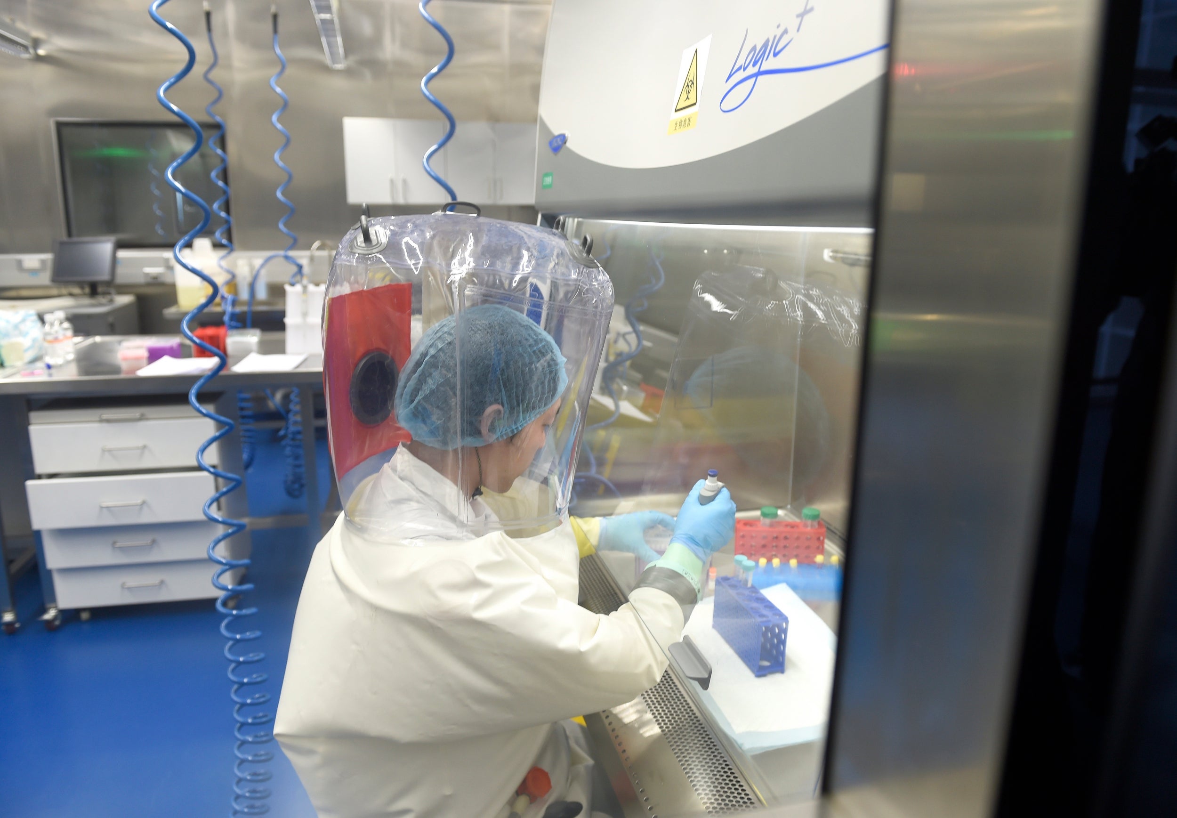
Input: For this image, determine the depth of the red plastic container at column 779, row 540.
Output: around 137 centimeters
Input: Q: distance between the clear plastic positive pressure hood at column 459, row 373 and the point at column 260, row 211?
Output: around 443 centimeters
Input: Is the clear plastic positive pressure hood farther from the camera than the white cabinet panel at column 459, row 161? Answer yes or no.
Output: no
